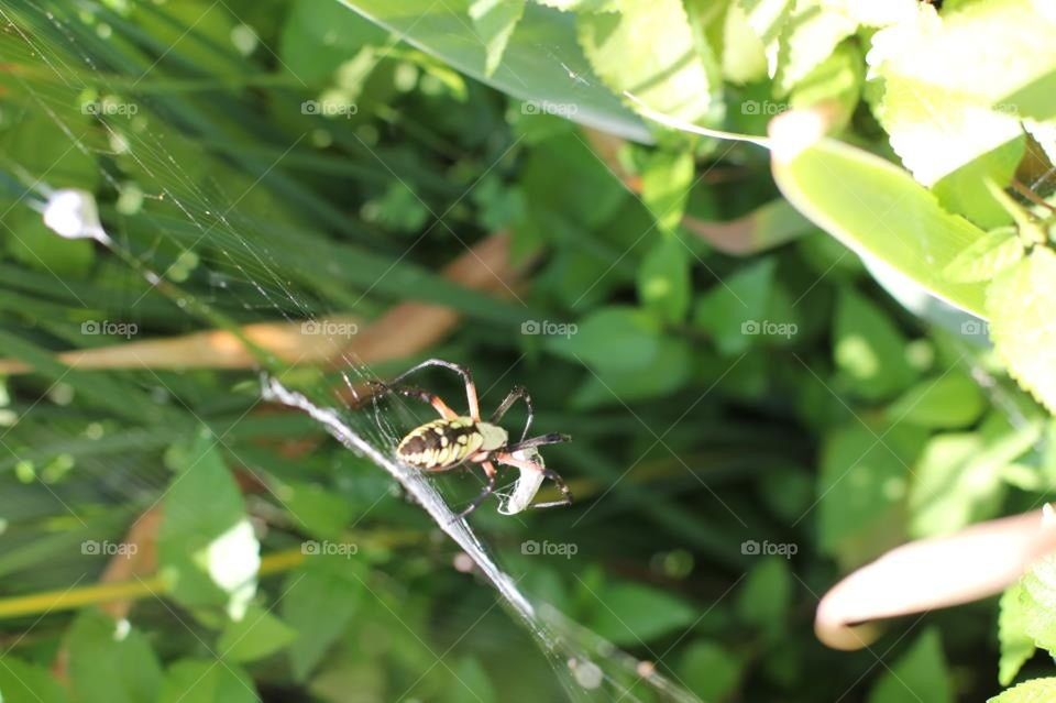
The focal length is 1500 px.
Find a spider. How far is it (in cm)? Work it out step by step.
Location: (472, 438)
Edges: (371, 383), (571, 493)
Size in pixels = √((571 - 371)² + (493 - 383)²) = 228 px
Real size ≈ 5.0 cm
Depth = focal length × real size / size in pixels = 1500 × 5.0 / 228 = 32.9 cm
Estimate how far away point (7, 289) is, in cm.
40.8
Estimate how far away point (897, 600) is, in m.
0.31
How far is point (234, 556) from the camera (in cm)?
37.9
